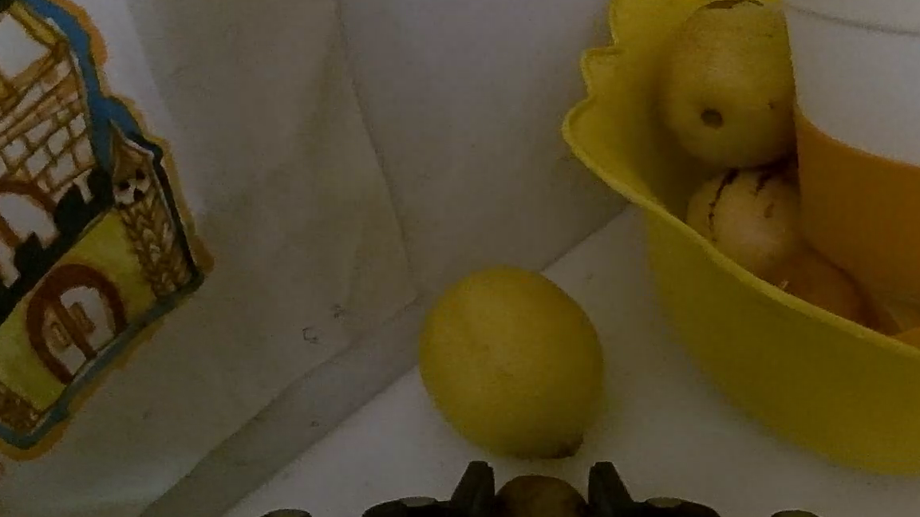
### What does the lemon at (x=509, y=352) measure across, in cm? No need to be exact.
6 centimetres

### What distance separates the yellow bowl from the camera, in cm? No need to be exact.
13 centimetres

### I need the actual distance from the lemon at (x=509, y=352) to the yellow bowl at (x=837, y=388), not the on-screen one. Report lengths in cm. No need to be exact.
9 centimetres

